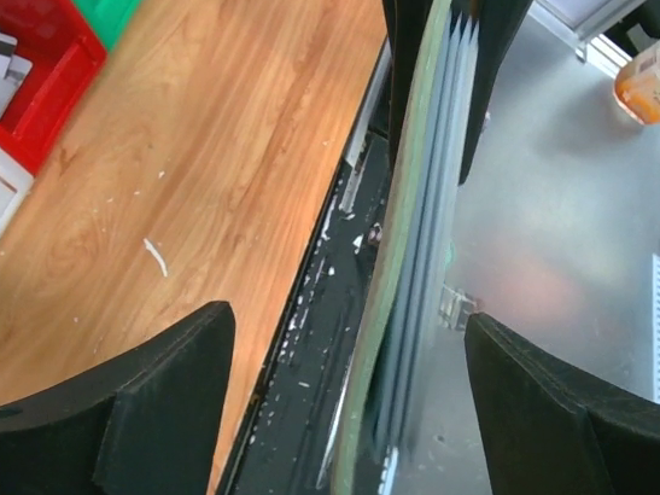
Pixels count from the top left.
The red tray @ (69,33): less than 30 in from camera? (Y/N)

Y

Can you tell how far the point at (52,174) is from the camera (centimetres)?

40 cm

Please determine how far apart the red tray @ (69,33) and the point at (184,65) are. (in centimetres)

11 cm

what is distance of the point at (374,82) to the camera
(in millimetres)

576 mm

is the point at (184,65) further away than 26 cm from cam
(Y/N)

Y

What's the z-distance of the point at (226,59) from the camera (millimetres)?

498 mm

